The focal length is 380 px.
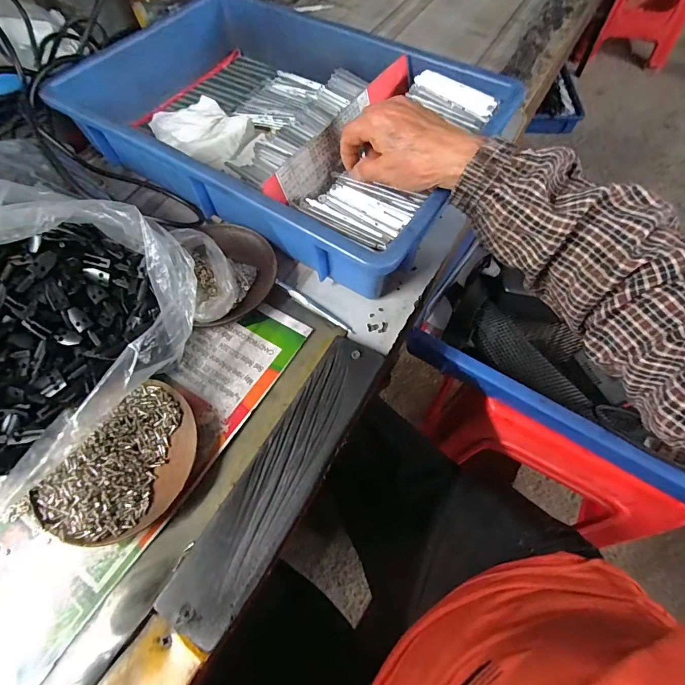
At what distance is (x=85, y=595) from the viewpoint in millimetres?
254

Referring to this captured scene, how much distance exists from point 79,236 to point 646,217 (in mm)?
431

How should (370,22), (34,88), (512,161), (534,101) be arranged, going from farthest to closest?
(370,22) > (534,101) > (34,88) > (512,161)

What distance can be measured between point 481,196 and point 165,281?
0.248 meters

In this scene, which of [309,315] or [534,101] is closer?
[309,315]

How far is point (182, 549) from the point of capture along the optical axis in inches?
10.51

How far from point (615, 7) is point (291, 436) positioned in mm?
2130

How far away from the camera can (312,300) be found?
14.26 inches

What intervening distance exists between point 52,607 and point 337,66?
58.8cm

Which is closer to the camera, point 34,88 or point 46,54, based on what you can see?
point 34,88

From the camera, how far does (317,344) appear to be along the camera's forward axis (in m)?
0.338

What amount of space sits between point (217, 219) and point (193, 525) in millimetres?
300

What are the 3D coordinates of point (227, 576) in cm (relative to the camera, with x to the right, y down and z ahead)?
(-7.5, 15.3, 25.3)

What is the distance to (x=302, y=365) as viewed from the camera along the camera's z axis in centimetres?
32.9

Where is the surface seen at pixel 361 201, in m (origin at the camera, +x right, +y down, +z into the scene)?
(0.018, -0.135, 0.365)

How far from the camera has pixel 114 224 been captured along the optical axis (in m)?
0.267

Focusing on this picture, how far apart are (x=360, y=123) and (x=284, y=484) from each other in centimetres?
29.3

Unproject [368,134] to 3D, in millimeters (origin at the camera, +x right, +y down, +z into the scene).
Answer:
(22, -173, 314)

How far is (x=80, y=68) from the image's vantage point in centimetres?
41.6

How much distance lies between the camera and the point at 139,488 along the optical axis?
0.275 m

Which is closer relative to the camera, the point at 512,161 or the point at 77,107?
the point at 512,161

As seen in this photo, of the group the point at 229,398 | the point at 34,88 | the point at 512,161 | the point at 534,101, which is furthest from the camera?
the point at 534,101

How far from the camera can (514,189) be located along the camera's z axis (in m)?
0.259
